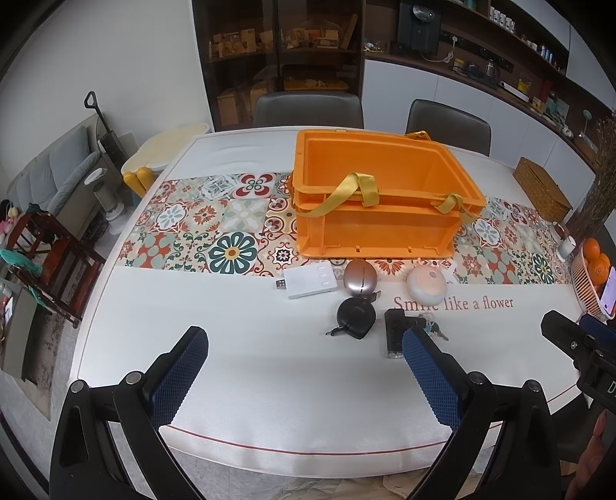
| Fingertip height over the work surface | 19.9 centimeters |
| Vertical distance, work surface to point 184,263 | 0.0 centimeters |
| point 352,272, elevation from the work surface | 2.8 centimeters |
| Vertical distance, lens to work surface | 32.6 centimeters |
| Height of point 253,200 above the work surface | 0.0 centimeters |
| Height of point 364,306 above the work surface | 2.1 centimeters |
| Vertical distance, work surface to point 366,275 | 2.8 centimeters |
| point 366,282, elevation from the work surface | 2.7 centimeters |
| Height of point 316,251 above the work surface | 1.7 centimeters |
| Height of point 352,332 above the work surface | 1.8 centimeters |
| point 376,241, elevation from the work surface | 3.2 centimeters |
